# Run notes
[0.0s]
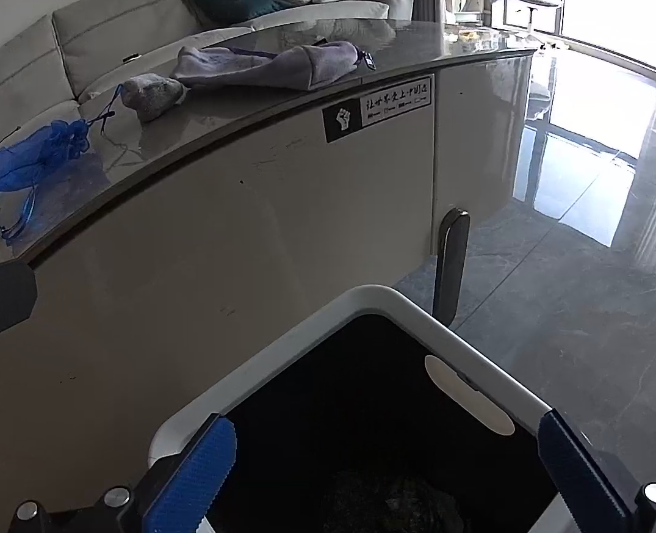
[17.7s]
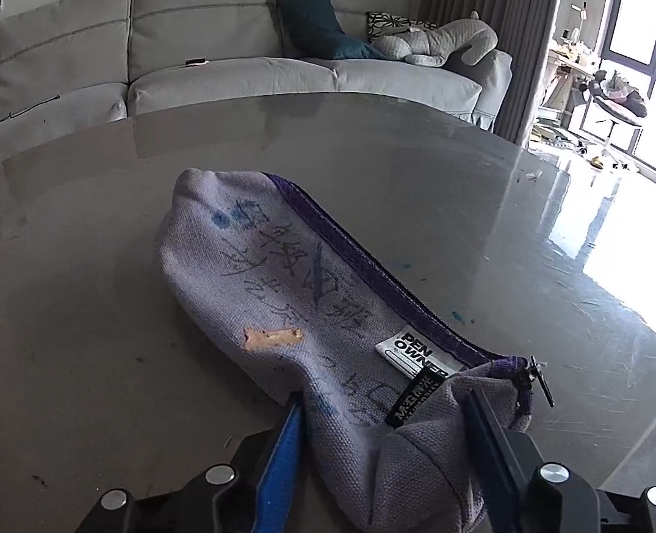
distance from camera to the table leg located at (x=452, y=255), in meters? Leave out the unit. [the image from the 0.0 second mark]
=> 0.469
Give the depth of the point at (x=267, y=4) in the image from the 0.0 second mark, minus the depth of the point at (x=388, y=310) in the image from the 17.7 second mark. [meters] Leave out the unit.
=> 1.335
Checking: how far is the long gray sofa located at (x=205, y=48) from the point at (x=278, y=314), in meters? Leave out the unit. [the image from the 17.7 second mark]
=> 1.770
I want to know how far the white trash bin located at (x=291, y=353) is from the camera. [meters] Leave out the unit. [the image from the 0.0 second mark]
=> 0.244
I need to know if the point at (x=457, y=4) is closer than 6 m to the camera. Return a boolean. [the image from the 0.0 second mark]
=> true
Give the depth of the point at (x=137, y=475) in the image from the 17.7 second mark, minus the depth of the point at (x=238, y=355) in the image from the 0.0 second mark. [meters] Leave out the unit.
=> -0.220
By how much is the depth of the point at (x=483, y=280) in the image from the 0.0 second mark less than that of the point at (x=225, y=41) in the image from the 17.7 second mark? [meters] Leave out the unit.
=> 0.850
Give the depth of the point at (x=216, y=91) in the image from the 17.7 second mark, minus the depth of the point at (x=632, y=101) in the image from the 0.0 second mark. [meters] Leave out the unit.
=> -0.402
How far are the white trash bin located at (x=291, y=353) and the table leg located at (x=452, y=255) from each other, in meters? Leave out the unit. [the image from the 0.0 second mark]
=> 0.301
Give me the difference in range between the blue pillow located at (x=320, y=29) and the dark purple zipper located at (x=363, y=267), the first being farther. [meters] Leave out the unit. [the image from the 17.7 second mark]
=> 1.358
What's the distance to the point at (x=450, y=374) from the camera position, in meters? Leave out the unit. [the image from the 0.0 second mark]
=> 0.234
